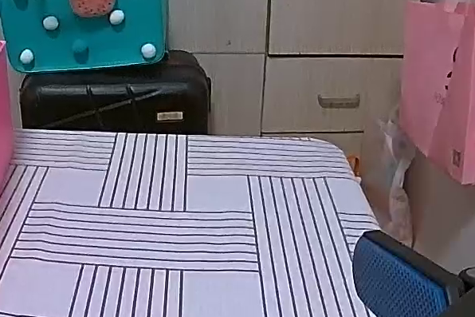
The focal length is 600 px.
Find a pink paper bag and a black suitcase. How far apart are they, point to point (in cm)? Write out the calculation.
Pink paper bag: pixel (454, 89), depth ≈ 89.9 cm
Black suitcase: pixel (162, 97), depth ≈ 110.2 cm
Gap in the image plane ≈ 48.4 cm
Depth gap = 110.2 - 89.9 = 20.3 cm
Distance = sqrt(gap in the image plane^2 + depth gap^2) = sqrt(48.4^2 + 20.3^2) = 52.5 cm
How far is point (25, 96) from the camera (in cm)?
110.3
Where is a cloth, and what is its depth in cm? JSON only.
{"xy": [144, 270], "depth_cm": 41.6}
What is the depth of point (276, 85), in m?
1.334
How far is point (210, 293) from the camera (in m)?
0.394
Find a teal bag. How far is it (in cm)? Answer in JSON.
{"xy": [78, 7], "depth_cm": 104.9}
